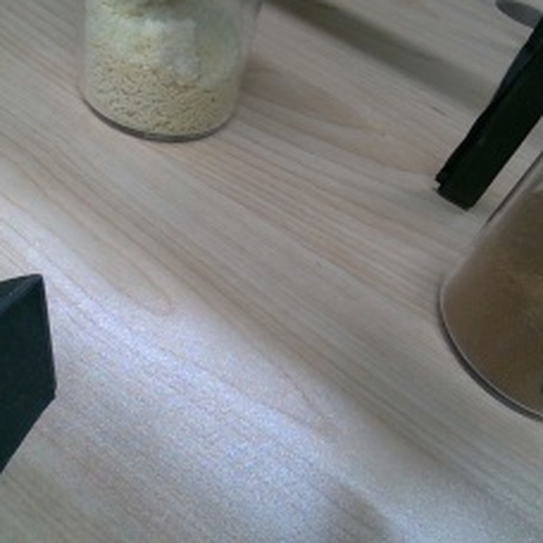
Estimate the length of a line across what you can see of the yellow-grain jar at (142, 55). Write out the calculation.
Actual size ≈ 5.4 cm
Opposite edges: (82, 55), (246, 55)
Apparent size = 246 − 82 = 164 px
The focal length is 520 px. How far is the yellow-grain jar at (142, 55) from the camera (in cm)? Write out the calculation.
Depth = focal length × actual size / apparent size = 520 × 5.4 / 164 = 17.1 cm
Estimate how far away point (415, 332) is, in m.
0.150
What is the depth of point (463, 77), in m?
0.273
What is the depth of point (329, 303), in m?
0.149
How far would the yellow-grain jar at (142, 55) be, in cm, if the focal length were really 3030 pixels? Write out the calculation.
Depth = focal length × actual size / apparent size = 3030 × 5.4 / 164 = 99.8 cm
